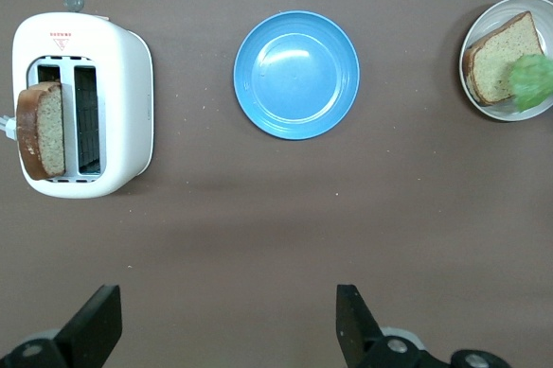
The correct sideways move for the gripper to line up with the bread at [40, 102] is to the left.
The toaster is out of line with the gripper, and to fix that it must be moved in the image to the right.
